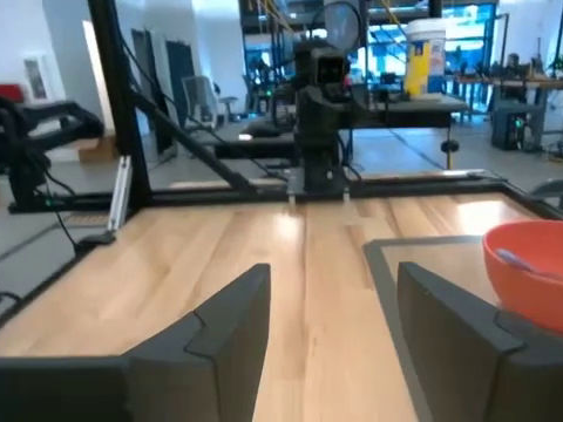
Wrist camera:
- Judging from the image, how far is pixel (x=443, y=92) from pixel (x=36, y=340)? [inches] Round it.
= 43
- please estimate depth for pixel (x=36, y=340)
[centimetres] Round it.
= 40
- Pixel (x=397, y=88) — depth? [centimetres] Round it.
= 107
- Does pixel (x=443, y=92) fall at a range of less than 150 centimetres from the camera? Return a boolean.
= true
